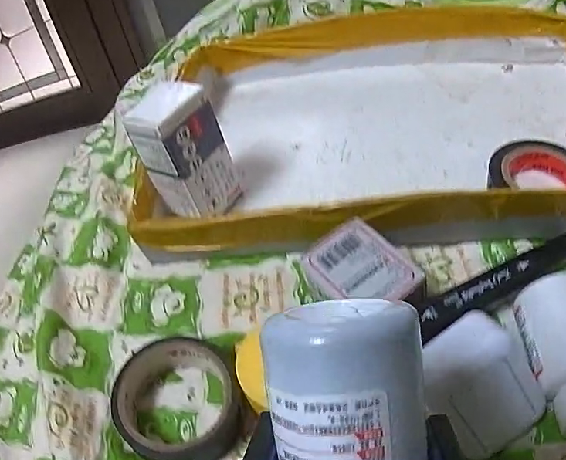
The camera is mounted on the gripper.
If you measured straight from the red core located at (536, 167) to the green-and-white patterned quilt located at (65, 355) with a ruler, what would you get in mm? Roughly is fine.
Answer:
277
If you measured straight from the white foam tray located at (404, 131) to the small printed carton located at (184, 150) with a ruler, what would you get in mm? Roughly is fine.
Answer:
144
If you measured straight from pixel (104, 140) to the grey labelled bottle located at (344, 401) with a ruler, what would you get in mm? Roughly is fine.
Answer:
361
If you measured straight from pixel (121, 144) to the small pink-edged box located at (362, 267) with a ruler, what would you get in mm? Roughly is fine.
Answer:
239
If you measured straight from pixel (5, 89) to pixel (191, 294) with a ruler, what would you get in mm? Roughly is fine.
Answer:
1804
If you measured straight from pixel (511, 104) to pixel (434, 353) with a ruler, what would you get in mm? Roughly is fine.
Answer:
220
